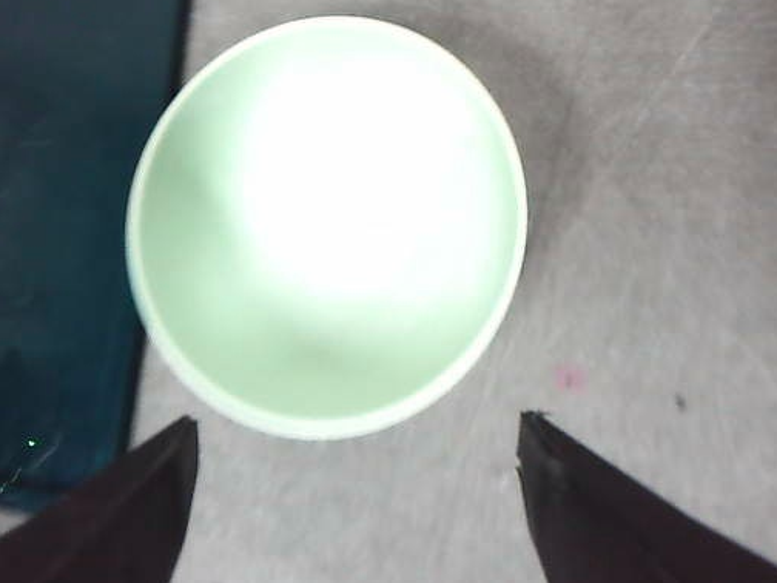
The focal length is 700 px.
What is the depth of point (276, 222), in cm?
29.1
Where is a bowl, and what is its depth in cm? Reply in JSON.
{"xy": [329, 225], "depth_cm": 28.5}
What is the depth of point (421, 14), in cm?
28.1
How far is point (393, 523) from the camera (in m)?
0.268
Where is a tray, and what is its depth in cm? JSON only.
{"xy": [5, 196], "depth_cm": 32.0}
